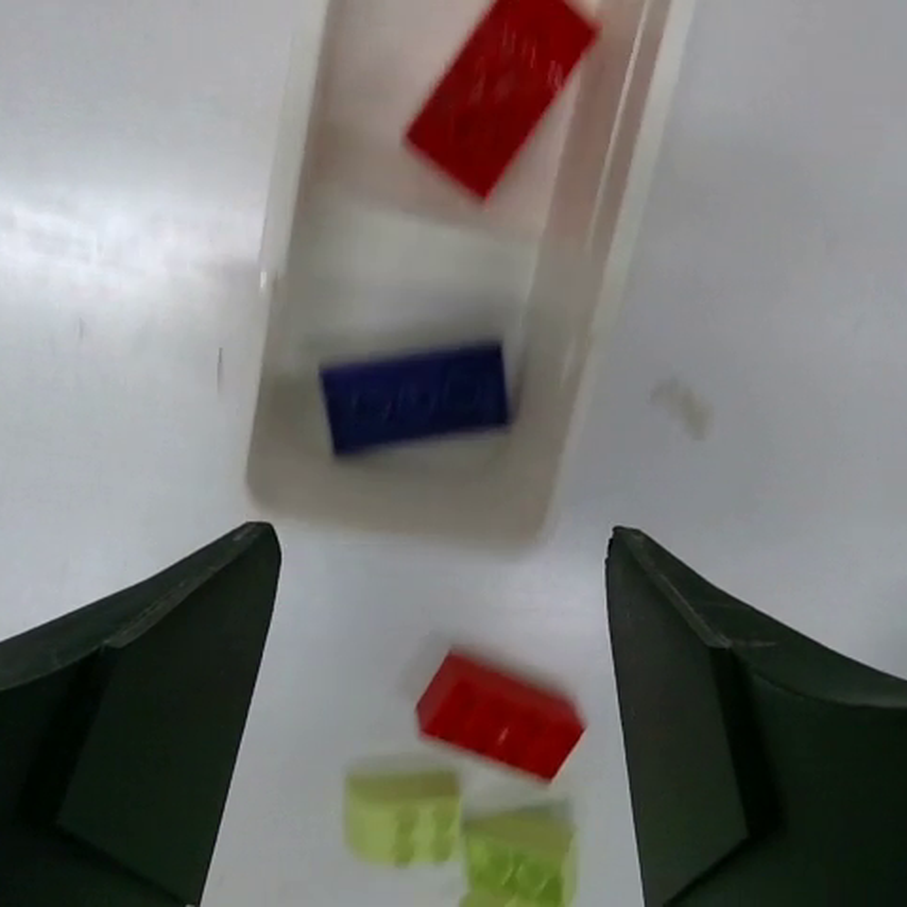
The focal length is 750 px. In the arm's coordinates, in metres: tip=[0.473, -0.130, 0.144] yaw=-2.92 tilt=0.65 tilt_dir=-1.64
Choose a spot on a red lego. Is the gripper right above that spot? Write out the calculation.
Red lego: pixel (528, 46)
Where the gripper would land: (375, 426)
Gap right in the picture ≈ 0.042 m
Gap up in the picture ≈ 0.112 m
Picture right, in the arm's axes = (cos(yaw), sin(yaw)) = (cos(-2.92), sin(-2.92)) = (-0.976, -0.220)
Picture up, in the arm's axes = (-sin(yaw), cos(yaw)) = (0.220, -0.976)
Move = gap right * picture right + gap up * picture up = 0.042 * (-0.976, -0.220) + 0.112 * (0.220, -0.976) = (-0.016, -0.119) m
New position = tip + move = (0.473, -0.130) + (-0.016, -0.119) = (0.457, -0.249) m
Length of the move = sqrt((-0.016)^2 + (-0.119)^2) = 0.120 m
Lined up (within 0.02 m)? 0.120 >= 0.02, so no
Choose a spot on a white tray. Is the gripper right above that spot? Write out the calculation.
White tray: pixel (380, 256)
Where the gripper would land: (375, 426)
Gap right in the picture ≈ 0.004 m
Gap up in the picture ≈ 0.057 m
Picture right, in the arm's axes = (cos(yaw), sin(yaw)) = (cos(-2.92), sin(-2.92)) = (-0.976, -0.220)
Picture up, in the arm's axes = (-sin(yaw), cos(yaw)) = (0.220, -0.976)
Move = gap right * picture right + gap up * picture up = 0.004 * (-0.976, -0.220) + 0.057 * (0.220, -0.976) = (0.009, -0.057) m
New position = tip + move = (0.473, -0.130) + (0.009, -0.057) = (0.482, -0.187) m
Length of the move = sqrt(0.009^2 + (-0.057)^2) = 0.058 m
Lined up (within 0.02 m)? 0.058 >= 0.02, so no
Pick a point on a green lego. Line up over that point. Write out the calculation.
Green lego: pixel (403, 817)
Where the gripper would land: (375, 426)
Gap right in the picture ≈ 0.007 m
Gap up in the picture ≈ -0.168 m
Picture right, in the arm's axes = (cos(yaw), sin(yaw)) = (cos(-2.92), sin(-2.92)) = (-0.976, -0.220)
Picture up, in the arm's axes = (-sin(yaw), cos(yaw)) = (0.220, -0.976)
Move = gap right * picture right + gap up * picture up = 0.007 * (-0.976, -0.220) + (-0.168) * (0.220, -0.976) = (-0.044, 0.162) m
New position = tip + move = (0.473, -0.130) + (-0.044, 0.162) = (0.429, 0.032) m
Length of the move = sqrt((-0.044)^2 + 0.162^2) = 0.168 m
Lined up before the move (within 0.02 m)? 0.168 >= 0.02, so no
